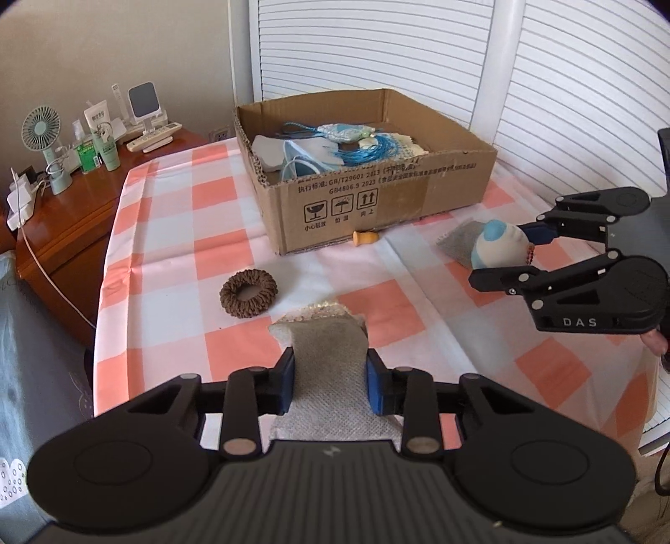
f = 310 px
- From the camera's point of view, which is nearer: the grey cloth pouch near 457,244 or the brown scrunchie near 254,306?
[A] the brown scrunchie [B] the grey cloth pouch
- A
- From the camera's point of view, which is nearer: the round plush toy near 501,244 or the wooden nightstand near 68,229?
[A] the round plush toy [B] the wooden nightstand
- A
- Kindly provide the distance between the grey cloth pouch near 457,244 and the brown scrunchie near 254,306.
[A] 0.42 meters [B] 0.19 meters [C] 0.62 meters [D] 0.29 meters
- B
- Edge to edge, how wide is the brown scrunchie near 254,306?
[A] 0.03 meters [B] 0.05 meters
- B
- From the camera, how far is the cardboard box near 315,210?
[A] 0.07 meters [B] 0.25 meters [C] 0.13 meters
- B
